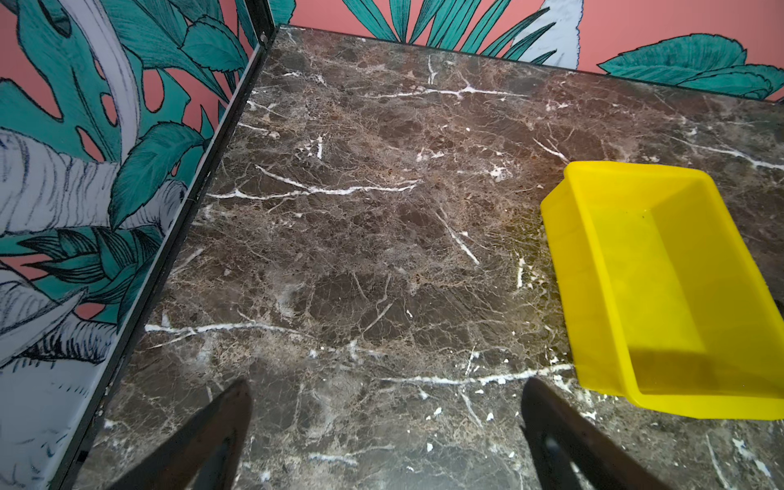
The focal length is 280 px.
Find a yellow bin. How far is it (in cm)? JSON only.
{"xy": [676, 325], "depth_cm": 32.9}
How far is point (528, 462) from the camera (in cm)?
27.6
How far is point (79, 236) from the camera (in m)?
0.276
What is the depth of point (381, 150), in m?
0.406
